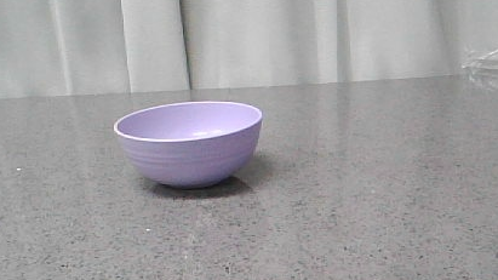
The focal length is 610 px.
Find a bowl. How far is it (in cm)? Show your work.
Pixel: (179, 143)
Edges: (120, 144), (256, 144)
Size in the image = 256 - 120 = 136 px
True size ≈ 11.5 cm
Depth = focal length * true size / size in the image = 610 * 11.5 / 136 = 51.6 cm
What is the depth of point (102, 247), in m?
0.445
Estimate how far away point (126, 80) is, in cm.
96.6
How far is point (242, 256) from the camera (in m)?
0.422
